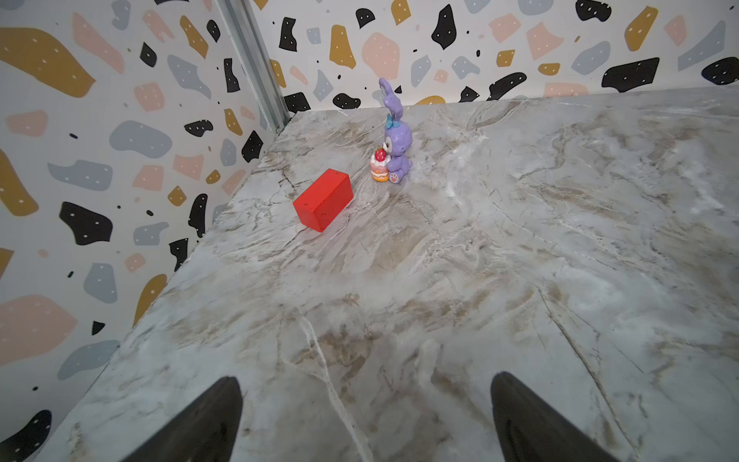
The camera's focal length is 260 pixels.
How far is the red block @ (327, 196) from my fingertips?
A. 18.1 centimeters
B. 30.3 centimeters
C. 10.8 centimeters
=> A
